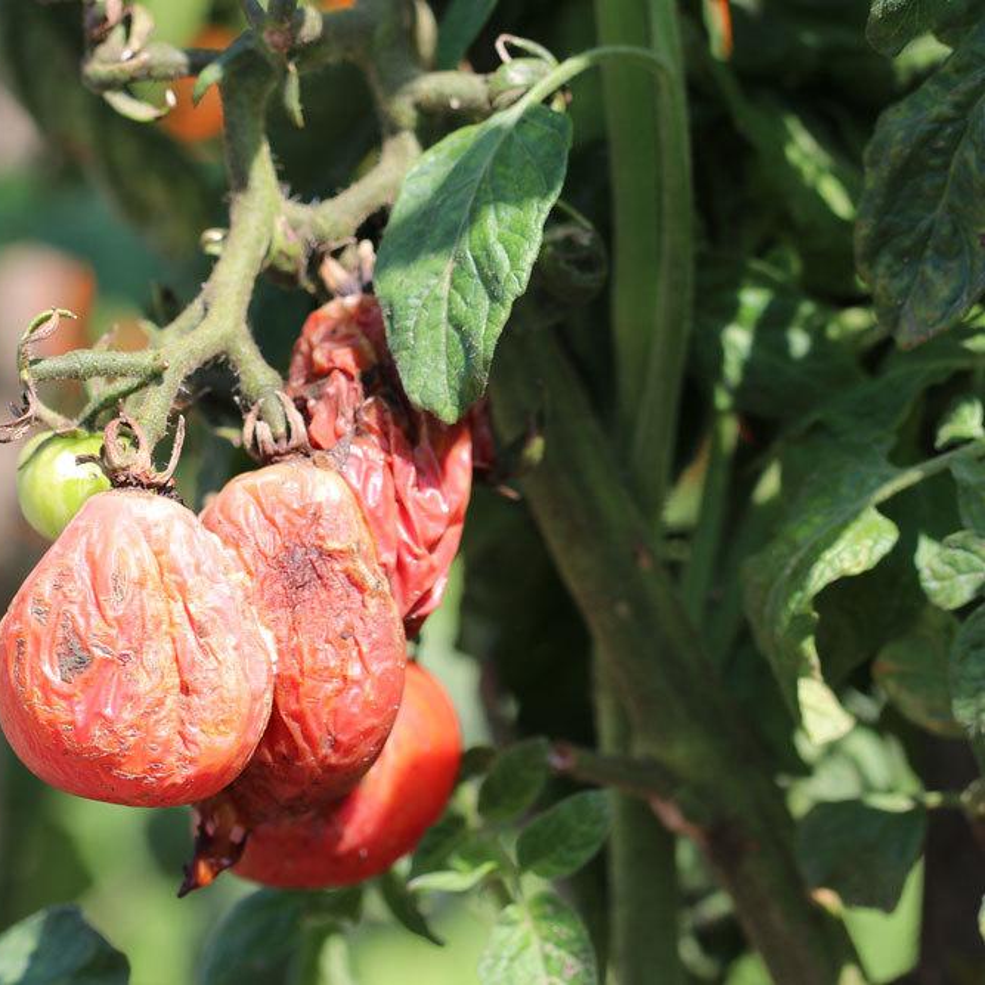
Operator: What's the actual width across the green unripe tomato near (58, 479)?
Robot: 1.9 cm
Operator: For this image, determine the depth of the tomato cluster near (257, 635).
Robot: 46.4 cm
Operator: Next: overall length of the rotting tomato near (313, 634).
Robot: 6.0 cm
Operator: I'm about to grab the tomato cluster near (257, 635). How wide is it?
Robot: 9.0 cm
